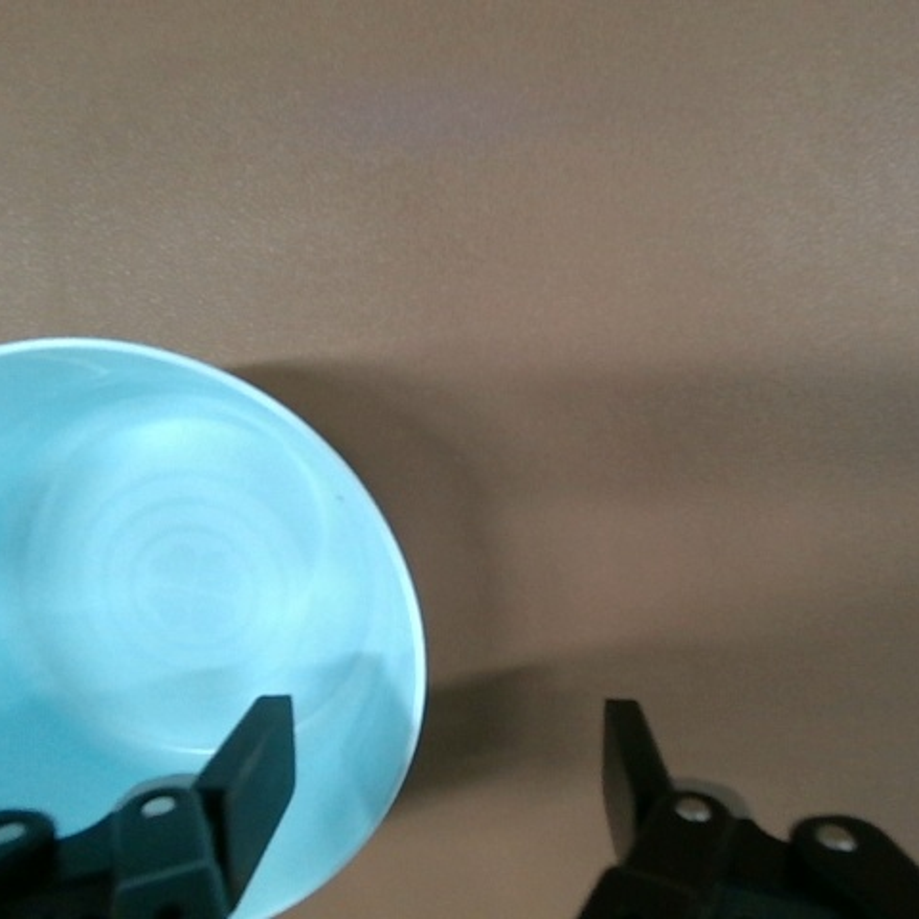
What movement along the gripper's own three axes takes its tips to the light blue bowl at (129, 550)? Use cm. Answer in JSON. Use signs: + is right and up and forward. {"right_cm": -7.6, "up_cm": 3.8, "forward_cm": 1.3}
